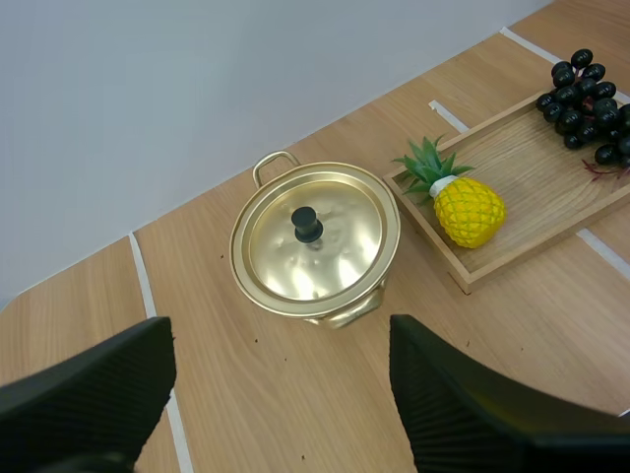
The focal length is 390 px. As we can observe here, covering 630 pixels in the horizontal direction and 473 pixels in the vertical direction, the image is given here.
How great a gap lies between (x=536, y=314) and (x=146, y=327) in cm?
35.3

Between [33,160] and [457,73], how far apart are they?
536mm

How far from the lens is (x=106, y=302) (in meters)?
0.481

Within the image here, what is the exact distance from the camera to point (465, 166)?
1.455ft

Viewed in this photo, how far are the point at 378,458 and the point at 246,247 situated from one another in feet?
0.733

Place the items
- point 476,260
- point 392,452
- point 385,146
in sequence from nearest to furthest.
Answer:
point 392,452, point 476,260, point 385,146

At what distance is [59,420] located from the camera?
0.067 meters

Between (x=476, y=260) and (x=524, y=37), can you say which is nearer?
(x=476, y=260)

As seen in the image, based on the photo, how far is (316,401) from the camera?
1.175 ft

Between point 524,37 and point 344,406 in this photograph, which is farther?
point 524,37

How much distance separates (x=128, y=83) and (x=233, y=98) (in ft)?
0.376

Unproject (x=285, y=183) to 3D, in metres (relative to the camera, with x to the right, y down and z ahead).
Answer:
(-0.036, -0.051, 0.410)

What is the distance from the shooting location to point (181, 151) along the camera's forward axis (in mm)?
477

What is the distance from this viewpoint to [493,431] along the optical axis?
5.7 centimetres

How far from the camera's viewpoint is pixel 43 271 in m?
0.516

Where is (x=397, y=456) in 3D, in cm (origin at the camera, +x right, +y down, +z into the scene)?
(6.5, 18.9, 31.9)

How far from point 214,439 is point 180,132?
33.7 centimetres

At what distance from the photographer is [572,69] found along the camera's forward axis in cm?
42.7

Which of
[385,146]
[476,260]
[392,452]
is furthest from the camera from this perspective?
[385,146]

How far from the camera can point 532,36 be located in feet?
1.772

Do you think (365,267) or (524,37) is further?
(524,37)

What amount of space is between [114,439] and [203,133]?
435 millimetres

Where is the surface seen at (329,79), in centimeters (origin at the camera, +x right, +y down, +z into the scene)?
(1.2, -19.7, 49.6)
